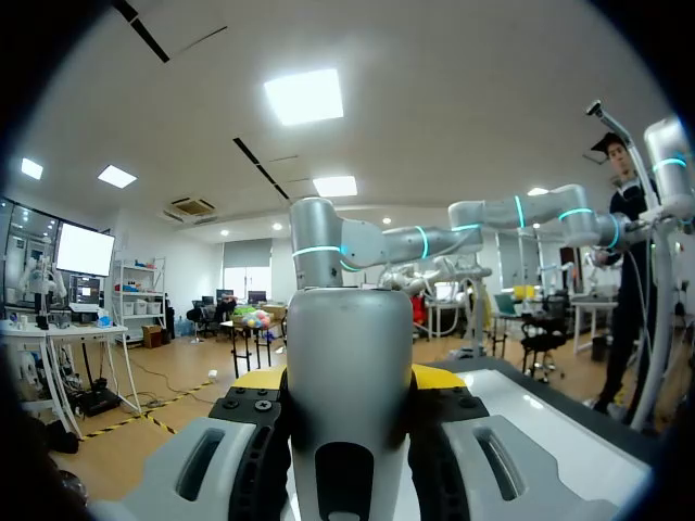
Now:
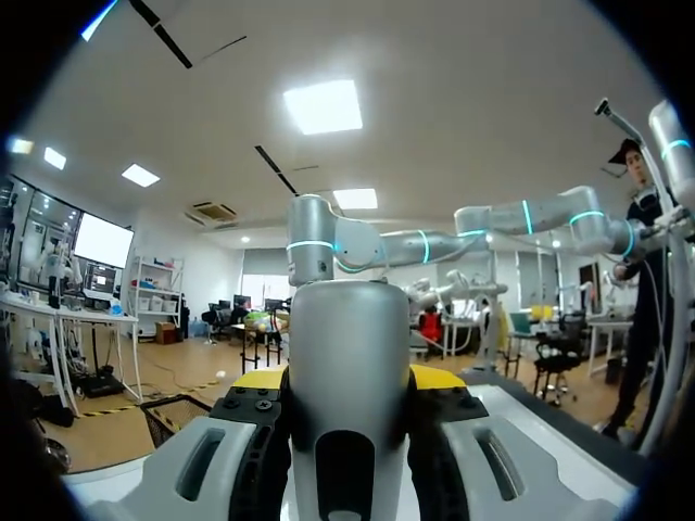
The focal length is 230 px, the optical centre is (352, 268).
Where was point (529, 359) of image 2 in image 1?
[515, 339]
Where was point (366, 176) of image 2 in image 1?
[346, 164]
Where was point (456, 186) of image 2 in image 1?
[437, 171]
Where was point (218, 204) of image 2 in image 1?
[197, 199]
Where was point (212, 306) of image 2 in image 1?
[196, 303]
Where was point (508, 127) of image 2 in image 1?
[491, 115]
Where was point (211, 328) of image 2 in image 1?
[196, 326]
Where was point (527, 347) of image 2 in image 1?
[512, 327]
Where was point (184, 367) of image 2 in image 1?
[175, 370]
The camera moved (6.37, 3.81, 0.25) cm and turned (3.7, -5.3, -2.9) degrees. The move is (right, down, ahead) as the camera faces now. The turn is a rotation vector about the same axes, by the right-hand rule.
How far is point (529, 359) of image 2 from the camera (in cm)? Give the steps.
Same point in image 1: (515, 339)
Lens distortion: too large to triangulate
Depth by eye ≈ 269.3 cm
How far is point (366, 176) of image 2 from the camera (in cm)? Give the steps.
Same point in image 1: (346, 164)
Lens distortion: too large to triangulate
Depth by eye ≈ 280.6 cm
